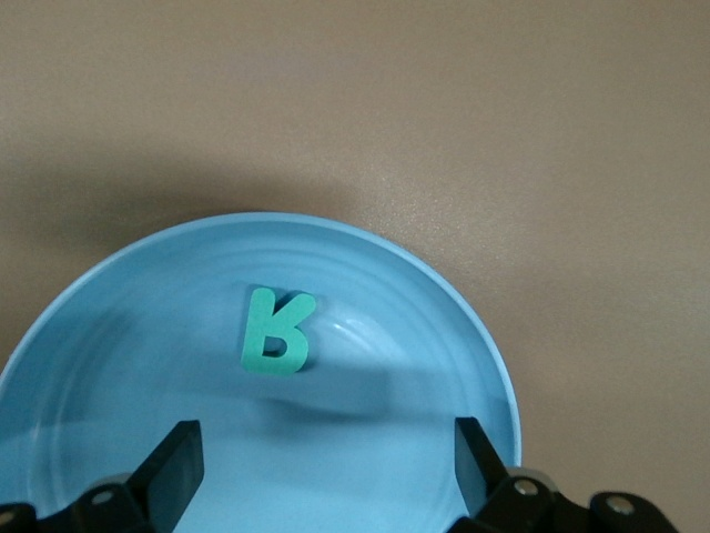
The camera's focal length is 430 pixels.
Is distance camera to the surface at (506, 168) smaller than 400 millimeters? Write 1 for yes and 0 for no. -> 1
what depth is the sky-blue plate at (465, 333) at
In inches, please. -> Approx. 6.6 inches.
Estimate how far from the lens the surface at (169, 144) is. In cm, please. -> Approx. 16.5 centimeters.
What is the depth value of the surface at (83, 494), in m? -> Approx. 0.102 meters.
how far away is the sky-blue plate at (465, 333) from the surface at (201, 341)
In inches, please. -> Approx. 4.1 inches.
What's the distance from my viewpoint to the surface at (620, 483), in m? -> Approx. 0.206 meters.
